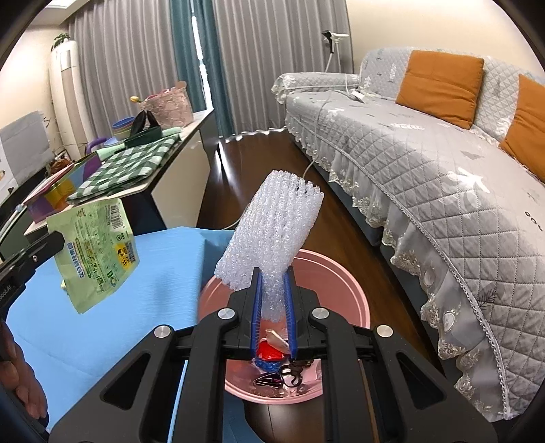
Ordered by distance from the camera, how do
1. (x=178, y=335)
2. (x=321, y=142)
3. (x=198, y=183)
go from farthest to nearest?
(x=321, y=142) → (x=198, y=183) → (x=178, y=335)

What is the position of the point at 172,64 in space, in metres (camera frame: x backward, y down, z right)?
(-1.425, -1.552, -0.973)

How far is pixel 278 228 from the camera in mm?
130

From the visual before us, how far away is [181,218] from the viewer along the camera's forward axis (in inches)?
19.54

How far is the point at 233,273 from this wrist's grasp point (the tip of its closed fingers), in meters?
0.028

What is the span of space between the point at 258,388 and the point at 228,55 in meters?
2.308

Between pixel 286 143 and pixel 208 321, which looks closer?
pixel 208 321

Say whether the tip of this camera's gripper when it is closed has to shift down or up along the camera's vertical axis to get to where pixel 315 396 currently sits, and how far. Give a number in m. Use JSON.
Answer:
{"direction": "down", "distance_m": 0.155}

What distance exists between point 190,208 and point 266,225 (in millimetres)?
505

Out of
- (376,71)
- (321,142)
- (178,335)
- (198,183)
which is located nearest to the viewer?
(178,335)

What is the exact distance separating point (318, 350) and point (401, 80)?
1.507 metres

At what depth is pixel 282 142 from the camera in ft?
5.552

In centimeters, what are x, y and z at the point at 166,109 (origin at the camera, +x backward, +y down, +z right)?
(-69.6, -47.5, -44.3)

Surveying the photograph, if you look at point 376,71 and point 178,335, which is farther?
point 376,71

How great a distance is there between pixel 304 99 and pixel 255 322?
4.058ft

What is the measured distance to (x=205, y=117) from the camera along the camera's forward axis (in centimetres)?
93.6

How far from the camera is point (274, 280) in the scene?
0.120m

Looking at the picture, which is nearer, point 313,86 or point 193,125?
point 193,125

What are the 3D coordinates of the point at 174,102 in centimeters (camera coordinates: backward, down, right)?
(-69.6, -50.7, -40.9)

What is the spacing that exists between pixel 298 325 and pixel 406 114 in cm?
89.8

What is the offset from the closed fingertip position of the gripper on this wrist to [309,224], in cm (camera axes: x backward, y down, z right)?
(0.0, -3.6, 2.2)

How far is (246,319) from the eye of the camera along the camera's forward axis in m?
0.075

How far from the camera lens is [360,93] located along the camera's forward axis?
885mm

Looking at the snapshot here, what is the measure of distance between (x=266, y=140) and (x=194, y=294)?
69.32 inches

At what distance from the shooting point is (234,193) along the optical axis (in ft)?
3.541

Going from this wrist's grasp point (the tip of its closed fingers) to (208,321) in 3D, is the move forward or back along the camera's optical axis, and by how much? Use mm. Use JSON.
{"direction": "back", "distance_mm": 60}

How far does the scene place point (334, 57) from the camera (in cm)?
150.1
